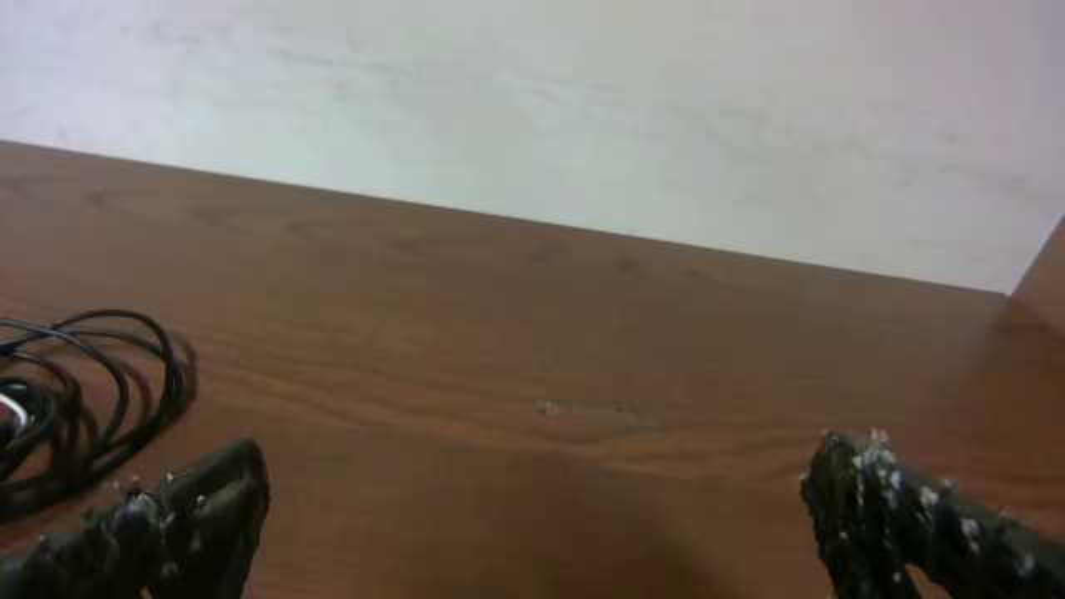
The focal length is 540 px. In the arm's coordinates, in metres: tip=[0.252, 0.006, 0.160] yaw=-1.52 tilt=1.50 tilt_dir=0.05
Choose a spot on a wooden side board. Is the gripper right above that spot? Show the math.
Wooden side board: at (534, 398)
Where the gripper would land: below the picture
Offset right in the picture ≈ 0.019 m
Offset up in the picture ≈ 0.224 m
Picture right, in the arm's axes = (cos(yaw), sin(yaw)) = (cos(-1.52), sin(-1.52)) = (0.051, -0.999)
Picture up, in the arm's axes = (-sin(yaw), cos(yaw)) = (0.999, 0.051)
Move = offset right × picture right + offset up × picture up = 0.019 × (0.051, -0.999) + 0.224 × (0.999, 0.051) = (0.225, -0.008) m
Goal = tip + move = (0.252, 0.006) + (0.225, -0.008) = (0.477, -0.002) m
Distance to move = √(0.225² + (-0.008)²) = 0.225 m
Lined up (within 0.02 m)? 0.225 ≥ 0.02, so no
